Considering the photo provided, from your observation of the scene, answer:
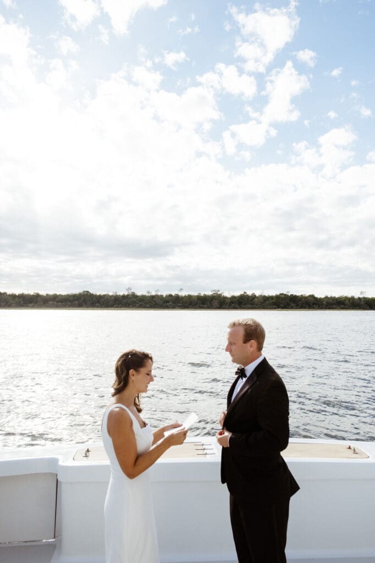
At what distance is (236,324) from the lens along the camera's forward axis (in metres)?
1.83

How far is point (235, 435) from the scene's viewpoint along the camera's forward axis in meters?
1.73

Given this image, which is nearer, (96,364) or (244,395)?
(244,395)

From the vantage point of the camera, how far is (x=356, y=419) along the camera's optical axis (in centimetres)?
1026

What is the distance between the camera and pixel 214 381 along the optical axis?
15781mm

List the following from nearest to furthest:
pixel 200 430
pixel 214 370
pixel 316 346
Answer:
pixel 200 430, pixel 214 370, pixel 316 346

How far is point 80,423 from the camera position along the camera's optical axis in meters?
10.3

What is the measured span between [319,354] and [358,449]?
22.3m

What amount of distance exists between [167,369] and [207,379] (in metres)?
2.99

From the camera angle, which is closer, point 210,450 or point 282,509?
point 282,509

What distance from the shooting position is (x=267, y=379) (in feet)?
5.61

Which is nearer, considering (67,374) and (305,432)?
(305,432)

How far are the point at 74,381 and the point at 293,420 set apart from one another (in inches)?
391

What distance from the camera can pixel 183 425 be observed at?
1845 mm

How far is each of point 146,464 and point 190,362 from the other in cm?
1936

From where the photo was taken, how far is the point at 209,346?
95.8 ft

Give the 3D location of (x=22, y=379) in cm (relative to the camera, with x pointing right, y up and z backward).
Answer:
(-709, -419, -1809)

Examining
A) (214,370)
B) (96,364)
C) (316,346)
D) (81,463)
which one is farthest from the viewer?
(316,346)

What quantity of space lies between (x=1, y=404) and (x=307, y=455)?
40.2ft

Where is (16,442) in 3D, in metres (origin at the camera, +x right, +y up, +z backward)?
(-3.52, -3.31, -8.67)

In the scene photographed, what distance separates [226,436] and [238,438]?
0.06 metres

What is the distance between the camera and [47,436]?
9.04 m

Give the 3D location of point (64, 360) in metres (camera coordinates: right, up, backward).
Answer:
(-6.91, -4.45, -23.62)
